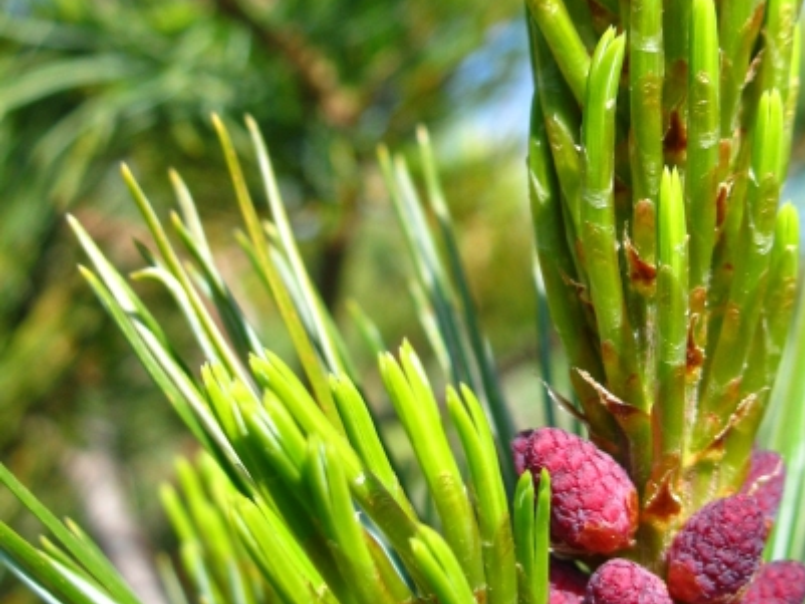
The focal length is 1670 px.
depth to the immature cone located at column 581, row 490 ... 0.125 m
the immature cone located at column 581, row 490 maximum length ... 0.011 m
